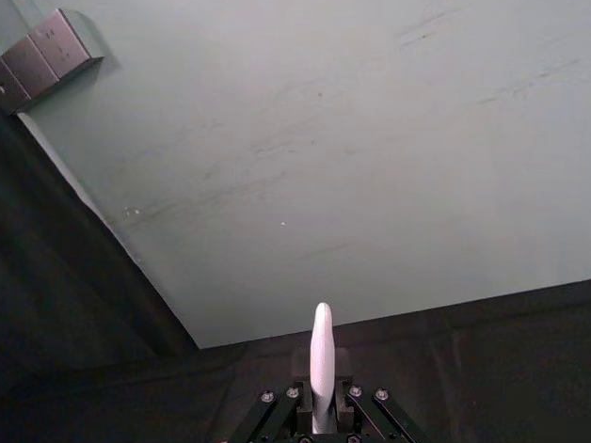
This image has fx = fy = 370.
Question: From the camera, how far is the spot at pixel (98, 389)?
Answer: approx. 61.2 centimeters

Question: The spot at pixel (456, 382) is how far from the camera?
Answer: approx. 34.7 centimeters

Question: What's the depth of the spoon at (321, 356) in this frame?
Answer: approx. 14.3 centimeters

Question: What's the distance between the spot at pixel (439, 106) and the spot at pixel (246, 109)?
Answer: approx. 34.1 centimeters

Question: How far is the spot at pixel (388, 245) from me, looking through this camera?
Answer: approx. 76.2 centimeters

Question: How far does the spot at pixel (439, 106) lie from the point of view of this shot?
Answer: approx. 61.5 centimeters

